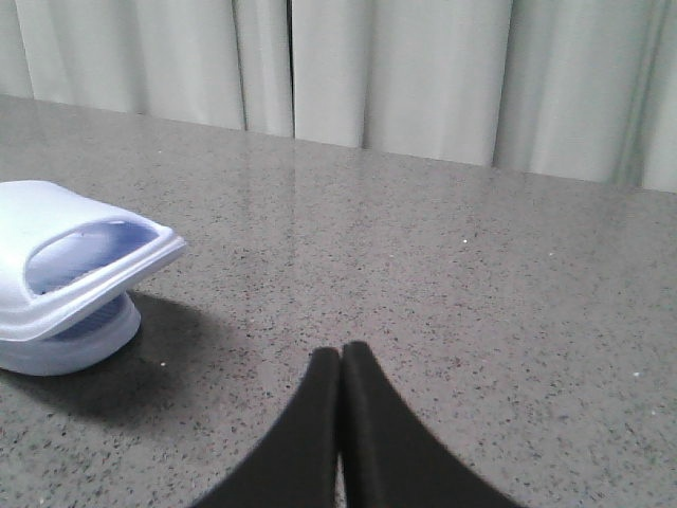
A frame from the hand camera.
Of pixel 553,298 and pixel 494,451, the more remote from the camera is pixel 553,298.
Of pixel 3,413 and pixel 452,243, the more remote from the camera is pixel 452,243.
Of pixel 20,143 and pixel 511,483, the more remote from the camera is pixel 20,143.
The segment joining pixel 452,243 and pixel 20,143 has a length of fifty-four centimetres.
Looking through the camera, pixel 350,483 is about nine centimetres away.
